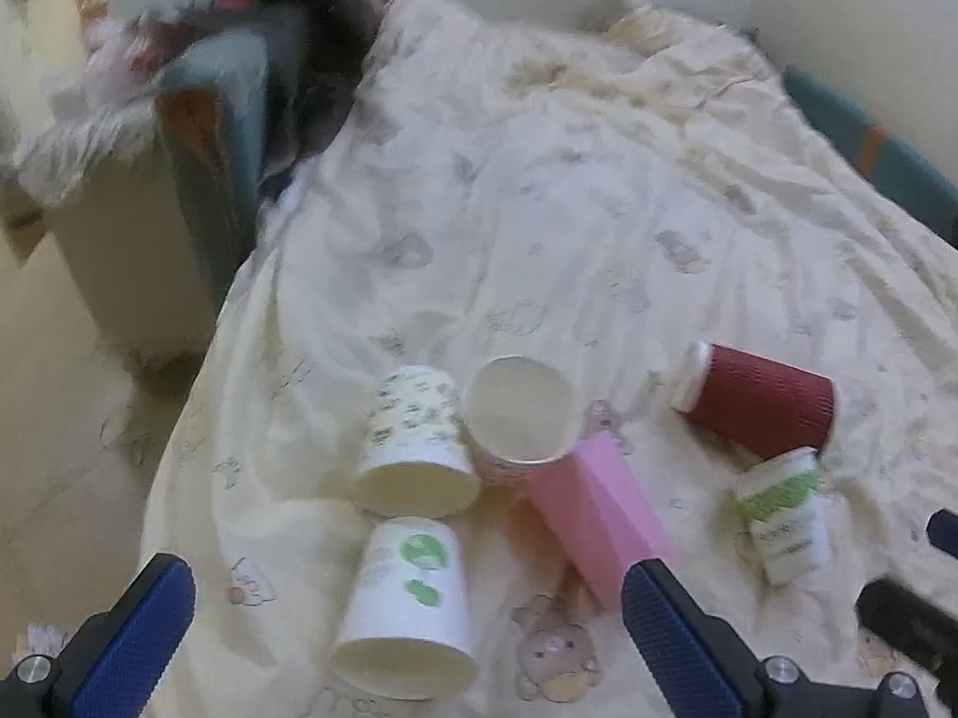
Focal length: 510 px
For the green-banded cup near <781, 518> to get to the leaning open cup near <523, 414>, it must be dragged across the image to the left.
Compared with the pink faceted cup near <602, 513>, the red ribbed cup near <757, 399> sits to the right in the photo.
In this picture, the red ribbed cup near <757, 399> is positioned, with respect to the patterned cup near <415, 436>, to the right.
